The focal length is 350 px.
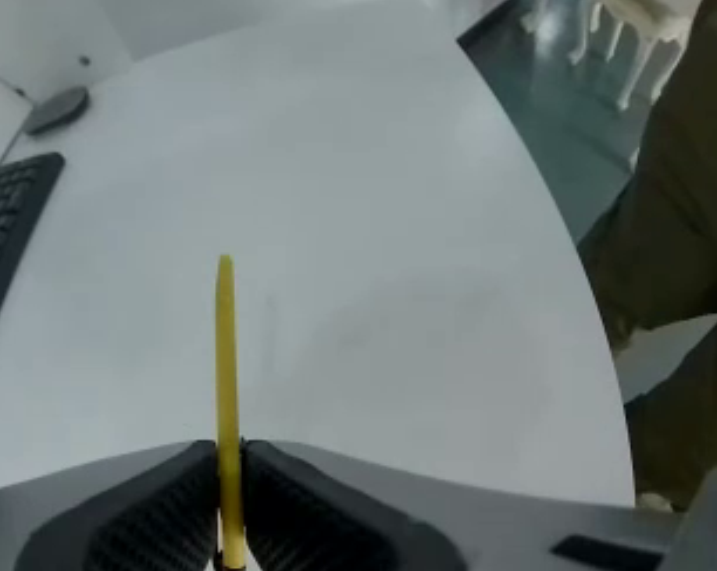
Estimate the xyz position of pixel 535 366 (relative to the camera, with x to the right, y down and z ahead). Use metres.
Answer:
(0.089, 0.039, 0.180)

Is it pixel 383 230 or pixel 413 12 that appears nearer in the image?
pixel 383 230

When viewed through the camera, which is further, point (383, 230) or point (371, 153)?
point (371, 153)

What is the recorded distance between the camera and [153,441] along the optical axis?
0.155 meters

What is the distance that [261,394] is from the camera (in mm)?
170

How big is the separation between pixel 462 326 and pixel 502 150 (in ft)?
0.433

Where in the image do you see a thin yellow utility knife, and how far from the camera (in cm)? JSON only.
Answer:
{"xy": [228, 375], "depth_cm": 10.6}

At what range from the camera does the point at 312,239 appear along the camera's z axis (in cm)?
21.1

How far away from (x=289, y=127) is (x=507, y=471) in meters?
0.259

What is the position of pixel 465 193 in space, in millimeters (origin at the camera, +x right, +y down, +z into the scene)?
(68, -56, 227)

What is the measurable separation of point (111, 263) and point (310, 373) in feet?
0.526

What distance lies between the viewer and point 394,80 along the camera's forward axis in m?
0.283

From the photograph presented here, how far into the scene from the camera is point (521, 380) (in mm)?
177

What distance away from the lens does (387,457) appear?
0.160 metres

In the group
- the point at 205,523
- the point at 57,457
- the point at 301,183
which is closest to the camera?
the point at 205,523

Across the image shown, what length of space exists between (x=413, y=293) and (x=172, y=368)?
0.451 feet

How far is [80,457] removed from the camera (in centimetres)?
14.6

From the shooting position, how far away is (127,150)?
0.850 ft
